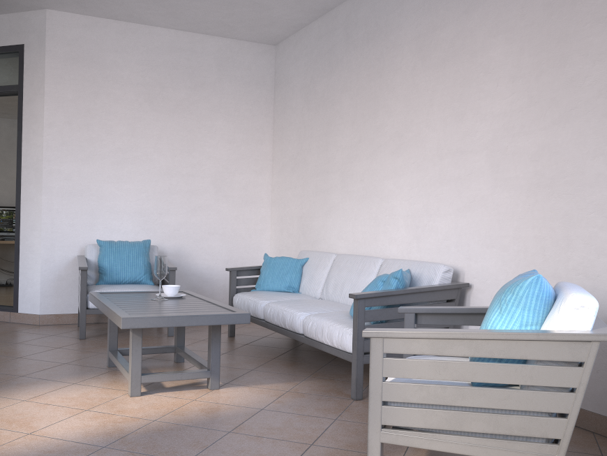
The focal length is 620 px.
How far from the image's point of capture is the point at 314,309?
13.9 ft

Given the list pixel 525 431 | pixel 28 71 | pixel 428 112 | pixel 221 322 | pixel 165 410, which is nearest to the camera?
pixel 525 431

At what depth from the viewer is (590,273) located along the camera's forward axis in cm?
308

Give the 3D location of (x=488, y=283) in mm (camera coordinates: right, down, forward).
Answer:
(1094, 332, 3707)

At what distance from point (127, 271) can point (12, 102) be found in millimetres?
4450

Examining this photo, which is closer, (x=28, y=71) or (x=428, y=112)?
(x=428, y=112)

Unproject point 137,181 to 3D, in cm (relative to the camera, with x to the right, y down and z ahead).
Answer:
(-162, -46, 599)

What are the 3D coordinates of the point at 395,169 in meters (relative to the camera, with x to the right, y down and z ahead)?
(0.68, -0.43, 4.58)

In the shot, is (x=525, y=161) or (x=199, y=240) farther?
(x=199, y=240)

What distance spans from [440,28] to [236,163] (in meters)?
2.87

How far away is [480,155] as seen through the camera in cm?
379

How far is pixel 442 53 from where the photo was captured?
4.14 m

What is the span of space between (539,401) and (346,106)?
11.9 ft

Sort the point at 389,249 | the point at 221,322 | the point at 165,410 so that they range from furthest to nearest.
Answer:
the point at 389,249 → the point at 221,322 → the point at 165,410

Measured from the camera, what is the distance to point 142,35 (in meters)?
6.00

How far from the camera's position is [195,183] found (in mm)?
6252

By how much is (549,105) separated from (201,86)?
3835 mm

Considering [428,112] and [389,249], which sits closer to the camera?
[428,112]

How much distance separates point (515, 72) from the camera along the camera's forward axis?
140 inches

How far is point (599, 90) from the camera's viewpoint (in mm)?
3068

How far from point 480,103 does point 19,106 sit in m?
4.19

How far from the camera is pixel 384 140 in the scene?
15.5 ft

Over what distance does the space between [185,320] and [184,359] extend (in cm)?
121
